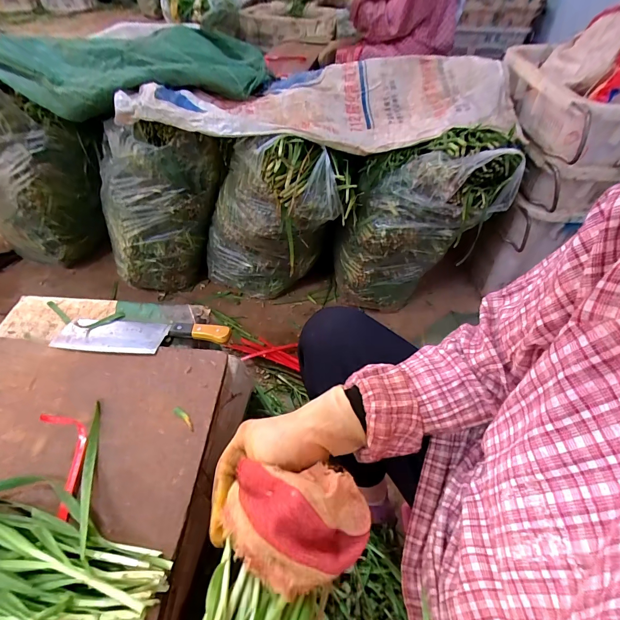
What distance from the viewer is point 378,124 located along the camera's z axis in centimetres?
83.9

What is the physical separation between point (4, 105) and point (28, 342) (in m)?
0.693

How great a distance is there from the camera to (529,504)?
0.760 feet

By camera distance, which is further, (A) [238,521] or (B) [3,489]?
(B) [3,489]

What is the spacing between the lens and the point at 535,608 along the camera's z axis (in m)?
0.218

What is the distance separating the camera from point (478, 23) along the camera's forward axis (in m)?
1.984

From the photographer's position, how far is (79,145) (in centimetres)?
91.9

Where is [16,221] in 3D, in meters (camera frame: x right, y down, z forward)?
(-0.884, -0.267, 1.011)

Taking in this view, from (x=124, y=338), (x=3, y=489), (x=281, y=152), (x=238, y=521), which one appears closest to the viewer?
(x=238, y=521)

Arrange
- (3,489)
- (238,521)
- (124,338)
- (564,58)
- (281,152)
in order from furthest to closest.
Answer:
(564,58)
(281,152)
(124,338)
(3,489)
(238,521)

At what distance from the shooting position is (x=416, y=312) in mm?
1062

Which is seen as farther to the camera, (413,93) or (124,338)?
(413,93)

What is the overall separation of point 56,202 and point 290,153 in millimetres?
719

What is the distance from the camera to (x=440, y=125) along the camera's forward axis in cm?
74.2

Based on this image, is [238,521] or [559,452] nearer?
[559,452]

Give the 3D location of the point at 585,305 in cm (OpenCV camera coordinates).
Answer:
(17.2, -0.3, 21.0)

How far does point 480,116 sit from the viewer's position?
745 millimetres

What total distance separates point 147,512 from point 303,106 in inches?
34.58

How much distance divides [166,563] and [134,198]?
0.832 metres

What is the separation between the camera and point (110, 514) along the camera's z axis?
0.376m

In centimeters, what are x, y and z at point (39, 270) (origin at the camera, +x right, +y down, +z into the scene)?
(-88.8, -13.0, 110.3)

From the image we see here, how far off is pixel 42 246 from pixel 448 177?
46.87 inches

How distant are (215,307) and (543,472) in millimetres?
943
